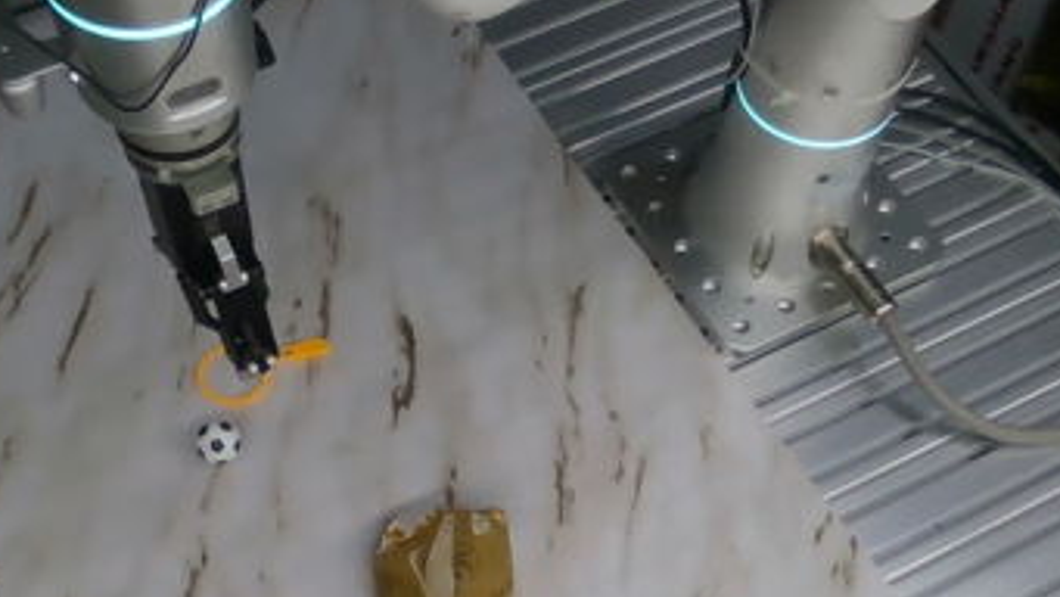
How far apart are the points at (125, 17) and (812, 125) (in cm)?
58.0
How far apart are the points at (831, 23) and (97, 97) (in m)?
0.521
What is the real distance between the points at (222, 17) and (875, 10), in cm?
48.4
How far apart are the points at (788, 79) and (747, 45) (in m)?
0.050
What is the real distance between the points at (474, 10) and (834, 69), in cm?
45.2
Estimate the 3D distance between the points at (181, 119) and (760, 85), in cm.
50.6
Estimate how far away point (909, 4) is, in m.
0.969
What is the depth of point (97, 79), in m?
0.721
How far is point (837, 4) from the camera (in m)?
0.971
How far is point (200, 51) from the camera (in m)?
0.708
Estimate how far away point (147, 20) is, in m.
0.677
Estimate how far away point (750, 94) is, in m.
1.086
